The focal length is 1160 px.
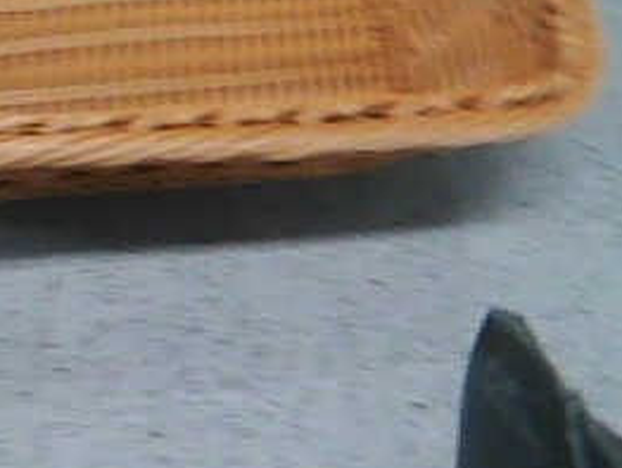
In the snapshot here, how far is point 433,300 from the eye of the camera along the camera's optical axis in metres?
0.35

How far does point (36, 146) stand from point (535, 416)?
0.624ft

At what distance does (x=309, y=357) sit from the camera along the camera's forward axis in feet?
1.07

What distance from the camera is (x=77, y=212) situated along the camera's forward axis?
0.34 meters

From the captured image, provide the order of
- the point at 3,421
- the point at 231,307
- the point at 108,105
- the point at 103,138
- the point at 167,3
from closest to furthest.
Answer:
the point at 103,138 → the point at 3,421 → the point at 231,307 → the point at 108,105 → the point at 167,3

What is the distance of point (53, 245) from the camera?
33.4cm

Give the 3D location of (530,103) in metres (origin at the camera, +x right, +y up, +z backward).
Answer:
(0.057, 0.034, -0.311)

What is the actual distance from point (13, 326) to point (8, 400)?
0.02m

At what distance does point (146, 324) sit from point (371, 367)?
0.210ft

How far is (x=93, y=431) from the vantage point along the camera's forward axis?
0.30 m

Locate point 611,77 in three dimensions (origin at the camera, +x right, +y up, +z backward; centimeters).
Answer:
(10.2, 5.4, -40.9)

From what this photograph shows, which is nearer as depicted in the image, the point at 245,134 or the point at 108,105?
the point at 245,134

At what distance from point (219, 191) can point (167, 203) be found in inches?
0.66

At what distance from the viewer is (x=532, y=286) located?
354mm

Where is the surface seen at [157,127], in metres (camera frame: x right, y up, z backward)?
(-0.037, 0.026, -0.281)

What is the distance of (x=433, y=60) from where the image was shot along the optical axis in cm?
36.8

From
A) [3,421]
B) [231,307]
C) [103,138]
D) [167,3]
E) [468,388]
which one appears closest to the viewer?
[468,388]

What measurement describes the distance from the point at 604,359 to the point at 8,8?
21.2 centimetres

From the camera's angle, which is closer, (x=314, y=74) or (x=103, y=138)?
(x=103, y=138)

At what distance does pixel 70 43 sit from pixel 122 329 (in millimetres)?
100

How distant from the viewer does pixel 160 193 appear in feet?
1.15

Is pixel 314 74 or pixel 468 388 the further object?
pixel 314 74

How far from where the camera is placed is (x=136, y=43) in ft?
1.21
